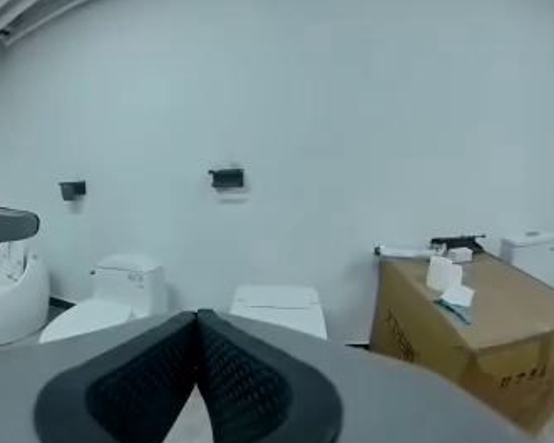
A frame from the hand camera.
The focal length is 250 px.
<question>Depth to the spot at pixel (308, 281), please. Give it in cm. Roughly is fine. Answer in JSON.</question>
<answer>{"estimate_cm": 142}</answer>
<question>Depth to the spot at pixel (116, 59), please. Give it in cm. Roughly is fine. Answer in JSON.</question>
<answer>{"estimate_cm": 119}</answer>
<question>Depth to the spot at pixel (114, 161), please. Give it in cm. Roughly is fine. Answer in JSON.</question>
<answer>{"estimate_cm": 134}</answer>
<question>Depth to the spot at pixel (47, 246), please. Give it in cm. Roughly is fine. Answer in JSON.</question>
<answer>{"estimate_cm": 152}</answer>
